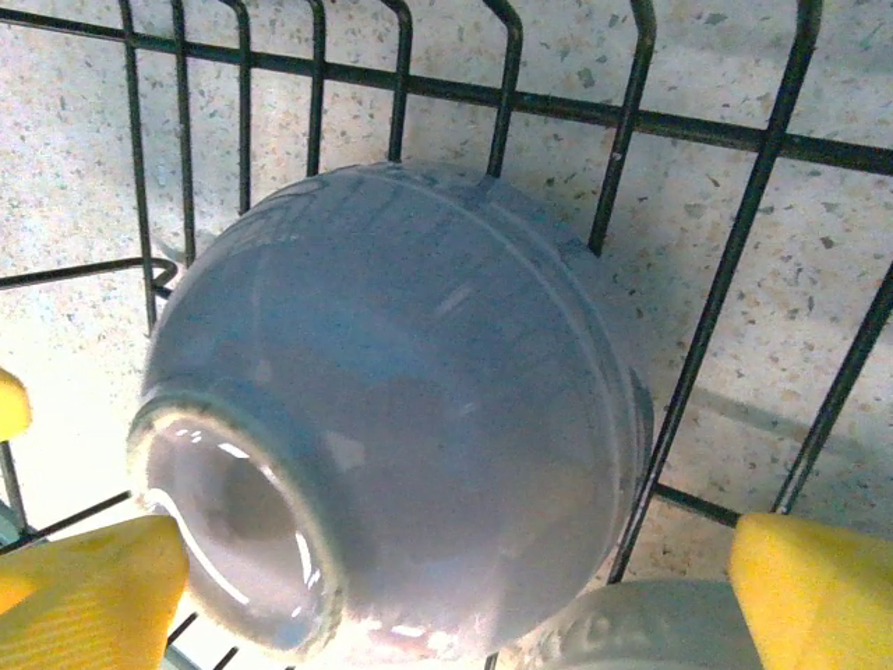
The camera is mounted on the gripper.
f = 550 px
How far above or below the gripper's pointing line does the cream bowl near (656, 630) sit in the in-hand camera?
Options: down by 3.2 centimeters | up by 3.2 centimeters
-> down by 3.2 centimeters
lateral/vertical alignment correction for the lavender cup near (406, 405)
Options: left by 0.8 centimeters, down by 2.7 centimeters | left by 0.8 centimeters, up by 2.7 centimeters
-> left by 0.8 centimeters, up by 2.7 centimeters
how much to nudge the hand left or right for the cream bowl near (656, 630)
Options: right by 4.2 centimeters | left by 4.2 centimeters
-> right by 4.2 centimeters
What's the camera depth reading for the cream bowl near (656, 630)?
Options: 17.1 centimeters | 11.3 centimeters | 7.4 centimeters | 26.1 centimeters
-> 11.3 centimeters
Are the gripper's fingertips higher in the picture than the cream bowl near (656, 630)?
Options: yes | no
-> yes
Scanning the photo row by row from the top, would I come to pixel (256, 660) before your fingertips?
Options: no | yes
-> no
